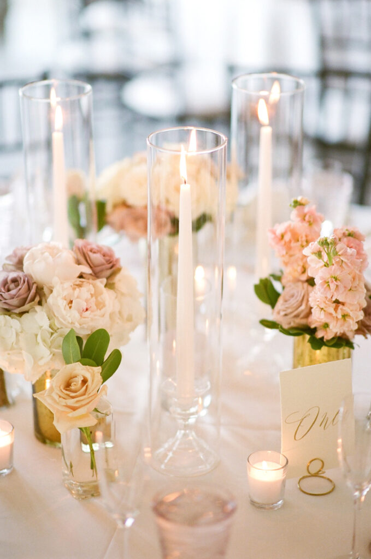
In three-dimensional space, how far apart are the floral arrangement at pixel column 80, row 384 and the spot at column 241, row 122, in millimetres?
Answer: Roughly 594 millimetres.
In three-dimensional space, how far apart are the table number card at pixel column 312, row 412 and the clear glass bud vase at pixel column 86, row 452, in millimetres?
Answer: Roughly 275 millimetres.
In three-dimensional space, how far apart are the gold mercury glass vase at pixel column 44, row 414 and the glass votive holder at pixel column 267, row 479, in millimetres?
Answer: Roughly 296 millimetres.
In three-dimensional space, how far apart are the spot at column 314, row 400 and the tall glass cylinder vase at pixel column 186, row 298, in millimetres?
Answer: Roughly 198 millimetres.
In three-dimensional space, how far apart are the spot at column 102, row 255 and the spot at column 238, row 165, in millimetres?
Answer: Roughly 422 millimetres.
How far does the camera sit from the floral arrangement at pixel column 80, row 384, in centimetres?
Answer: Roughly 120.4 centimetres.
